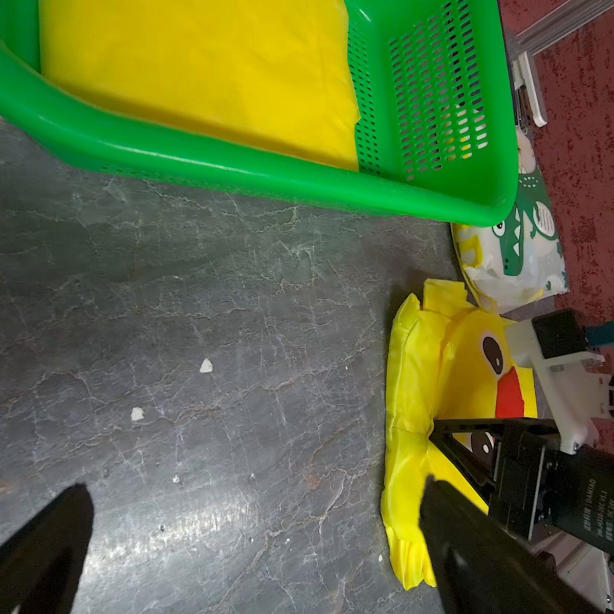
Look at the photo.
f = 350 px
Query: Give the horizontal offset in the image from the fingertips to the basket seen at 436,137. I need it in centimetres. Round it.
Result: Right: 16 cm.
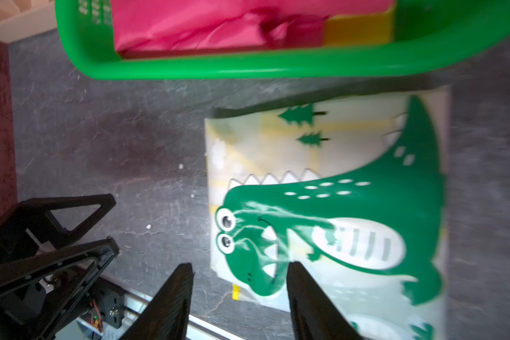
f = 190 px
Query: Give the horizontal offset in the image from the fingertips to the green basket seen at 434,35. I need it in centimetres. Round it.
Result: Right: 11 cm.
